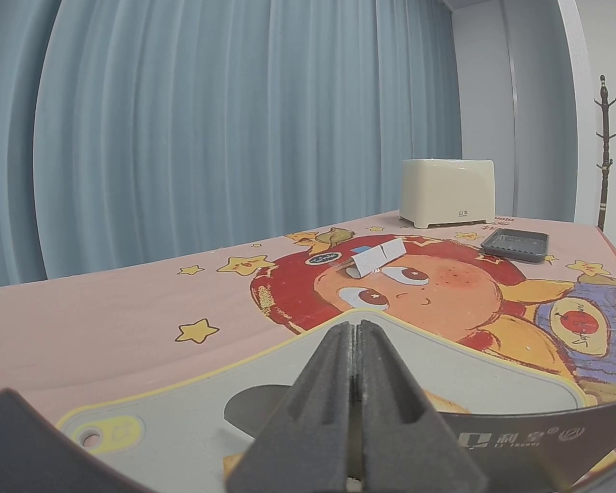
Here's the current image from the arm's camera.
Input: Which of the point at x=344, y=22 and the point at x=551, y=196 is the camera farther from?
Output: the point at x=551, y=196
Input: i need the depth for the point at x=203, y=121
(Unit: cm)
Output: around 81.2 centimetres
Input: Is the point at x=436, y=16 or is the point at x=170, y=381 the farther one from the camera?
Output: the point at x=436, y=16
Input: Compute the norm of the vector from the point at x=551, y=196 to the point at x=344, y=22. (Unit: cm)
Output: around 237.2 centimetres
